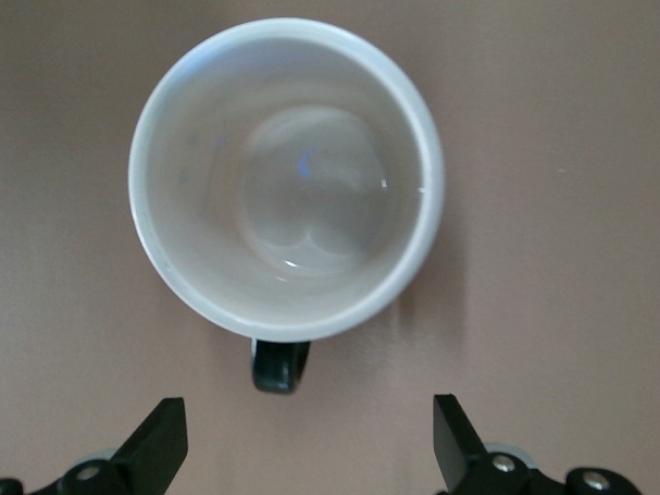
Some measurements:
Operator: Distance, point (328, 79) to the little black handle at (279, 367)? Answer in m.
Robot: My estimate is 0.111 meters.
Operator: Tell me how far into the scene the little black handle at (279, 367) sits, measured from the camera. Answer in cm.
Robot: The depth is 15.1 centimeters.
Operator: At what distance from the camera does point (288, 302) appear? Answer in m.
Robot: I'd say 0.157 meters.
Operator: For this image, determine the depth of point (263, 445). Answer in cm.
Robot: Looks like 22.2 centimeters.
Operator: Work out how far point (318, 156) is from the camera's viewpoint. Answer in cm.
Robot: Roughly 20.6 centimeters from the viewpoint.
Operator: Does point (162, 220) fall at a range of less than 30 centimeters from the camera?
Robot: Yes
